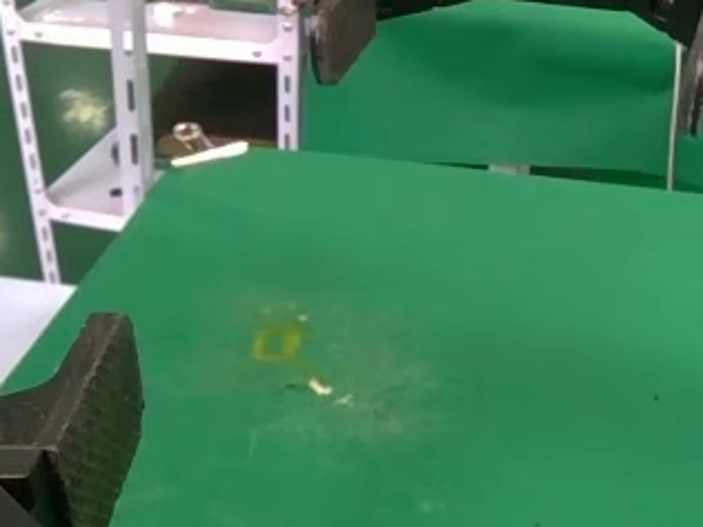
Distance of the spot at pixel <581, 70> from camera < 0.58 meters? No.
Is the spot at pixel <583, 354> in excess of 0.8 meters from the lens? No.
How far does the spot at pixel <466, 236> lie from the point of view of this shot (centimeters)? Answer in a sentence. The spot at pixel <466, 236> sits 74.9 centimeters from the camera.
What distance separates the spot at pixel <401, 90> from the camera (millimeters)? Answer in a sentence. Relative to the camera, the spot at pixel <401, 90> sits at a depth of 1332 millimeters.
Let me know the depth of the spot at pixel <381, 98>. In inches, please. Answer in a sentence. The depth of the spot at pixel <381, 98> is 52.8 inches.
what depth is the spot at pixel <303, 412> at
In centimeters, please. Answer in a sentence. In camera coordinates, the spot at pixel <303, 412> has a depth of 57.9 centimeters.
